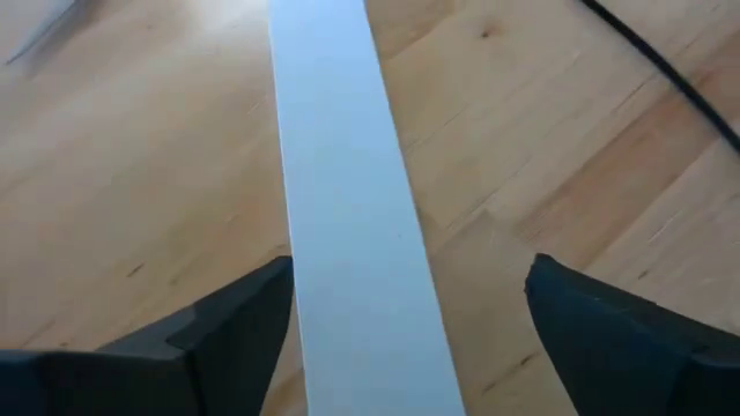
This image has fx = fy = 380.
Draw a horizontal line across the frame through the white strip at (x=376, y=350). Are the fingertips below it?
no
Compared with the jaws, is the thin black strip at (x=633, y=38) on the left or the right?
right
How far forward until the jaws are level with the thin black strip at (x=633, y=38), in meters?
around 0.115 meters
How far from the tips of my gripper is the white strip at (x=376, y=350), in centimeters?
around 4.3 centimeters
